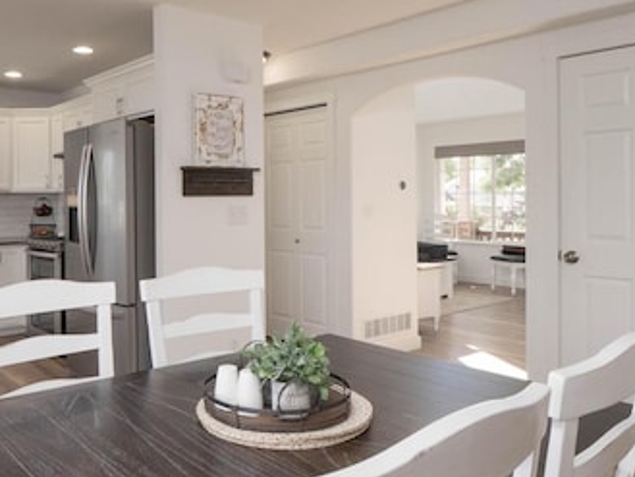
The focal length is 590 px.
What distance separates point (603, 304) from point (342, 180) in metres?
1.98

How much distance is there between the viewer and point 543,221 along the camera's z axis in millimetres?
3790

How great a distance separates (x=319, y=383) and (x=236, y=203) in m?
2.59

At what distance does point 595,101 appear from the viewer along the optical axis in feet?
11.7

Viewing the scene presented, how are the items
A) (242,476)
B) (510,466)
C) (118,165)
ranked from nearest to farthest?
(510,466) < (242,476) < (118,165)

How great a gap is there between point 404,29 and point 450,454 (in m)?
3.84

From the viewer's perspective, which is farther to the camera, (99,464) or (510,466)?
(99,464)

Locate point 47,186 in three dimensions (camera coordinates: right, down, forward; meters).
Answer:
(-2.71, -0.52, 5.50)

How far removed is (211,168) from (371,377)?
2.18 meters

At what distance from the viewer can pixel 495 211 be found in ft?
31.4

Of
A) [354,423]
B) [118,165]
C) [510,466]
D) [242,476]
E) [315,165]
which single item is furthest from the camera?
[315,165]

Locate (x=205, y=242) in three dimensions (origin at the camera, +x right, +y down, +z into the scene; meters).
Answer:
(-0.72, 0.02, 3.63)

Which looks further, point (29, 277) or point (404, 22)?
point (29, 277)

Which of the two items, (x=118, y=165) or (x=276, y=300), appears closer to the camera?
(x=118, y=165)

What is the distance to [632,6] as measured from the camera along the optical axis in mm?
3296

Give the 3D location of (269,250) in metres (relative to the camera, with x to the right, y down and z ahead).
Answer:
(-0.47, 0.10, 5.39)

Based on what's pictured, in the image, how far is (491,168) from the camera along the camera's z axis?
9590mm

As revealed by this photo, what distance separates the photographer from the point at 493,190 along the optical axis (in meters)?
9.58

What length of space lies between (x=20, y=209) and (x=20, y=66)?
168cm

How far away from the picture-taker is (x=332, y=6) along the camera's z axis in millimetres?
3637

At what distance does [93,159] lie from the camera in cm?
365

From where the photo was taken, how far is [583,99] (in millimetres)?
3606

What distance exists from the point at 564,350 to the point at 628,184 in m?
1.02
